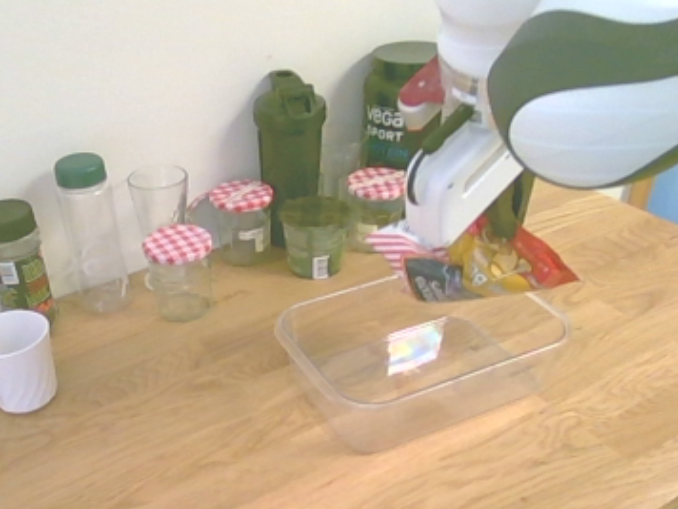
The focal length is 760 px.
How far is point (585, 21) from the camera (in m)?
0.340
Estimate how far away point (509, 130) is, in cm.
38.3
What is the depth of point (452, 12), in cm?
45.0
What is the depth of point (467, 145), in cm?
51.3
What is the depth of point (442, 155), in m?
0.516
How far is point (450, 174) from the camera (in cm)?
51.1
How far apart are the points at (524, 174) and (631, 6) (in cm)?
27.1
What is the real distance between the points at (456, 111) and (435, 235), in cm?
8.7
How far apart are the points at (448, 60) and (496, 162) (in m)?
0.092
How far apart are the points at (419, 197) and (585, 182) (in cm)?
15.4
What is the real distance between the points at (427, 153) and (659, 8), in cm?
18.5
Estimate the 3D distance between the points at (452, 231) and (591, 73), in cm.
22.3
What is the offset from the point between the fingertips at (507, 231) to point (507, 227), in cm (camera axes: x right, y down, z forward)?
-1.0, 0.1, -2.6
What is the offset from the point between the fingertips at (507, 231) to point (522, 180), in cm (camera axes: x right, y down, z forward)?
-1.1, -3.1, -6.4
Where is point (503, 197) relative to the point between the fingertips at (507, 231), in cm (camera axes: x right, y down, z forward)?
-2.8, -1.6, -7.0
